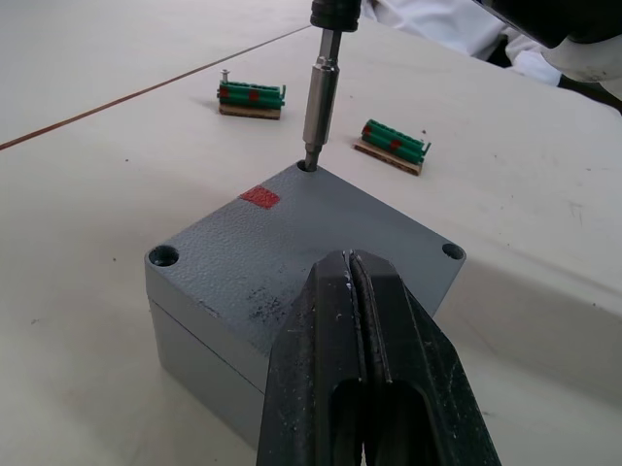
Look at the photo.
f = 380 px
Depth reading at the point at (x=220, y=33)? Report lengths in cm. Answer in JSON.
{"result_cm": 38.5}

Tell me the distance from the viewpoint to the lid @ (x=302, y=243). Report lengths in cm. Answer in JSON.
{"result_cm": 12.0}

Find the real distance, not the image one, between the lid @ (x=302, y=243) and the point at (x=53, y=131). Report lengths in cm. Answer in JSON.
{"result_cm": 18.9}

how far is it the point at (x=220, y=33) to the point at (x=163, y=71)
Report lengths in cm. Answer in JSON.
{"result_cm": 11.4}

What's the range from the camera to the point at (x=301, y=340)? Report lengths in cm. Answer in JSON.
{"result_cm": 6.9}

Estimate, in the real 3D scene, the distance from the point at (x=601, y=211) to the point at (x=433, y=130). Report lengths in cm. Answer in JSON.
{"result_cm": 14.2}

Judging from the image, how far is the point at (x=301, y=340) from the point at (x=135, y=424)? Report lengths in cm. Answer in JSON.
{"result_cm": 8.8}

